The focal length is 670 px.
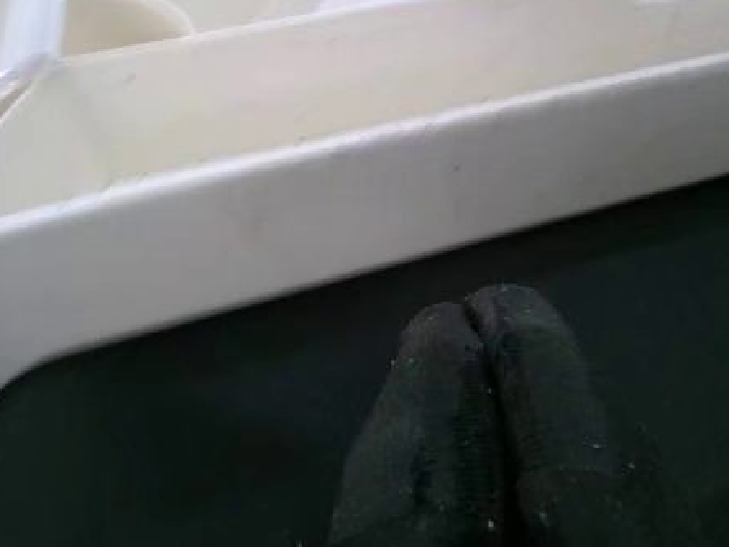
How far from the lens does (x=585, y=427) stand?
6.1 centimetres

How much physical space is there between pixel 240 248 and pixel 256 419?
0.028 m

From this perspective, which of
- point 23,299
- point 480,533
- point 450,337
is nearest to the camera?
point 480,533

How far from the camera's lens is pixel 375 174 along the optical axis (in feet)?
0.367

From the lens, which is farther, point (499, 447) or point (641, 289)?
point (641, 289)

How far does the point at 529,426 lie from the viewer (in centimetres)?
6.3

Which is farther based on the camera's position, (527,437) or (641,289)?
(641,289)

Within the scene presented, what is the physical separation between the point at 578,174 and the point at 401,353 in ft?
0.221

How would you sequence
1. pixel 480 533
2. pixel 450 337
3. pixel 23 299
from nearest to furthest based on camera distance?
pixel 480 533 → pixel 450 337 → pixel 23 299

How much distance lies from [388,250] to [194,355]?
39 millimetres

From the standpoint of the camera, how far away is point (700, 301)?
0.407ft

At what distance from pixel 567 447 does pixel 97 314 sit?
3.36 inches

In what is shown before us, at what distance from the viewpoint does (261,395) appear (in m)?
0.116

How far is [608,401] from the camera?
6.5 cm

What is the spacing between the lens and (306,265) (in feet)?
0.399

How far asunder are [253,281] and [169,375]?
0.021 metres

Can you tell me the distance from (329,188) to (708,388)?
0.247 ft

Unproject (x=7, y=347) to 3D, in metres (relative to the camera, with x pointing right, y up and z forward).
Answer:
(-0.058, -0.012, 0.115)

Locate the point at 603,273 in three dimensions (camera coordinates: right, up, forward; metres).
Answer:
(0.047, 0.000, 0.128)

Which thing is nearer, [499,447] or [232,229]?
[499,447]

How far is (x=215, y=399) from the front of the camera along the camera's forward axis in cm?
11.6

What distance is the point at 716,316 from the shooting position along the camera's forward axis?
0.122 meters

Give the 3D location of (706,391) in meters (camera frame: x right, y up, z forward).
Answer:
(0.061, -0.021, 0.114)
